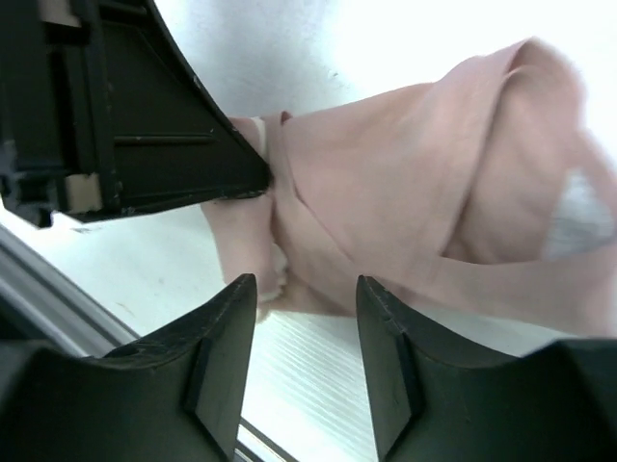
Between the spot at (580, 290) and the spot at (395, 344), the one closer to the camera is the spot at (395, 344).
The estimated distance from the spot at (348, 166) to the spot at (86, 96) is 10.0 cm.
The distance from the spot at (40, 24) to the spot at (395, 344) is 10.8 cm.
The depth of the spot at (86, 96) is 10.0 cm.
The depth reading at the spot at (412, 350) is 7.5 cm.
